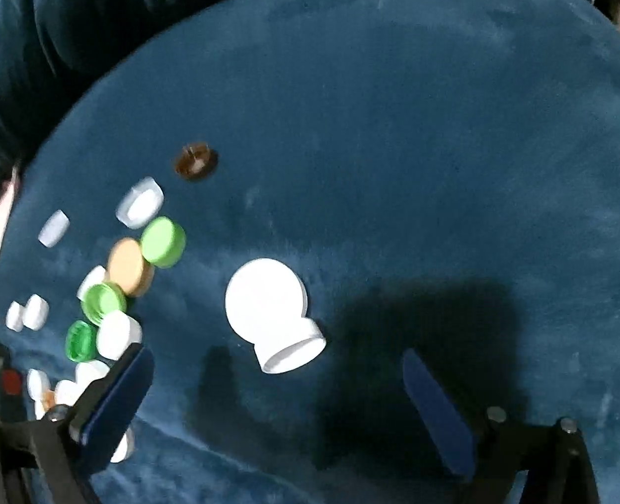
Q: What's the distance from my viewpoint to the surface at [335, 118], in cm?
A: ~18.2cm
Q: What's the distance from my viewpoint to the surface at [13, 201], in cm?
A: ~34.1cm
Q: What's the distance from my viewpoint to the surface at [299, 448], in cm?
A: ~11.8cm
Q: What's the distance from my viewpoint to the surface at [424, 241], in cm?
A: ~13.8cm
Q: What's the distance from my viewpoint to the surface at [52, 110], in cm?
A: ~33.3cm
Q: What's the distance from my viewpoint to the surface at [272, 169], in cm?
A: ~18.1cm
